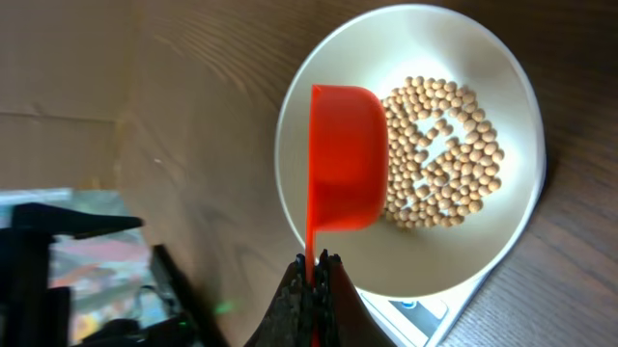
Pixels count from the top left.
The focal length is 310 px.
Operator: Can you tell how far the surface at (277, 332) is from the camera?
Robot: Depth: 5.8 centimeters.
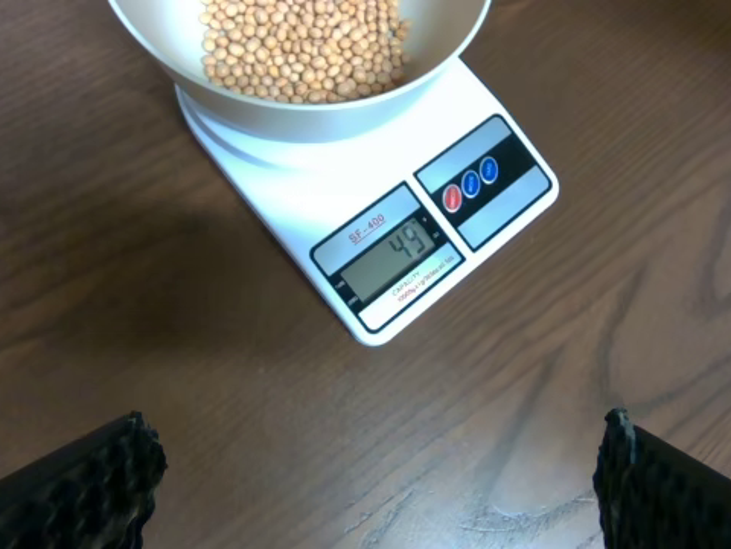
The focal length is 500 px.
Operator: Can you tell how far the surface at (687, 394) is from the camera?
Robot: Depth: 28.5 centimeters.
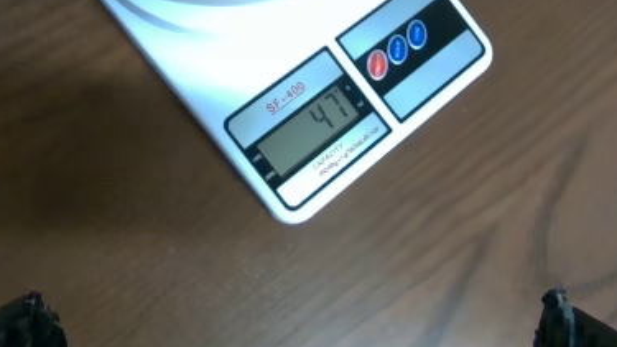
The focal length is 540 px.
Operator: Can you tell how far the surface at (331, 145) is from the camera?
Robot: Depth: 26.8 centimeters.
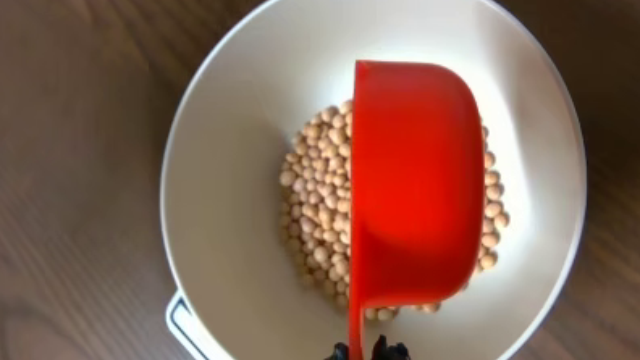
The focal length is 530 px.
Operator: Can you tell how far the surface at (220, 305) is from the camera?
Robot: Depth: 22.5 centimeters.
